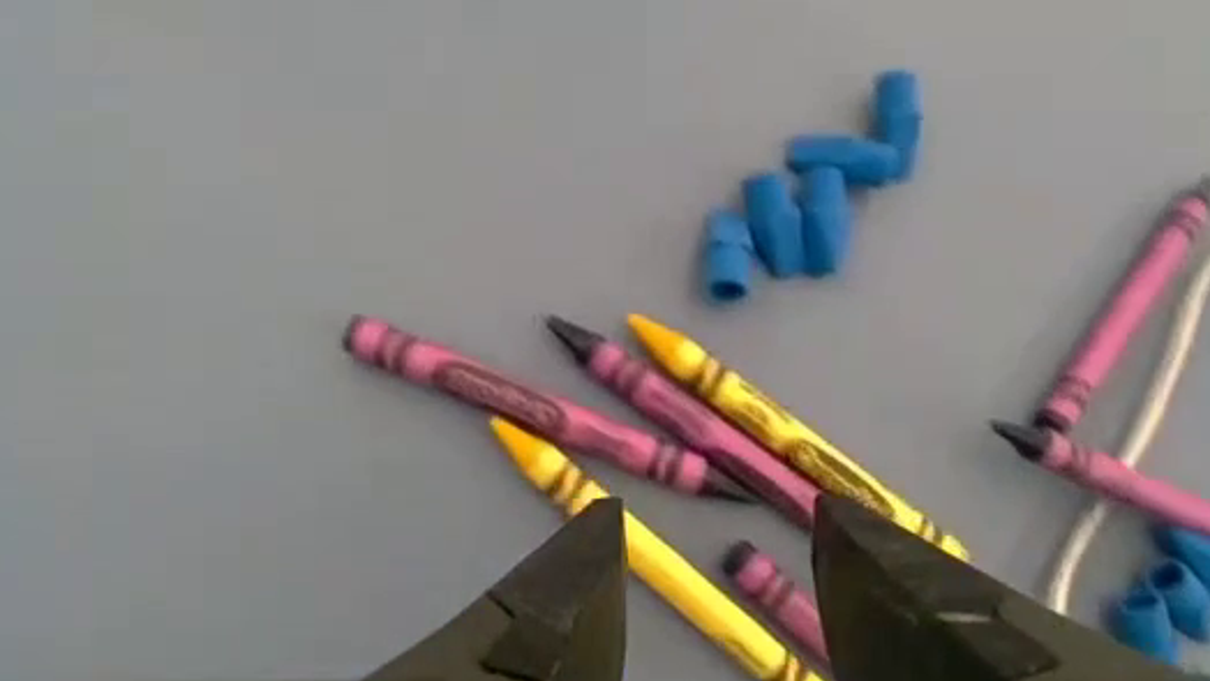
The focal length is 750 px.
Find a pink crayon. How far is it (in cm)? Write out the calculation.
Pixel: (386, 347)
Edge pixels: (347, 330), (748, 500)
Size in the image = √((748 − 347)² + (500 − 330)²) = 436 px
True size ≈ 9.1 cm
Distance = focal length × true size ÷ size in the image = 750 × 9.1 ÷ 436 = 15.7 cm
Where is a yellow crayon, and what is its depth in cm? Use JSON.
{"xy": [550, 472], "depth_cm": 15.3}
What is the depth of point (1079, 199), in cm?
19.8
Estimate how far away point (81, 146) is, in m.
0.15
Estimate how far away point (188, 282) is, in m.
0.15
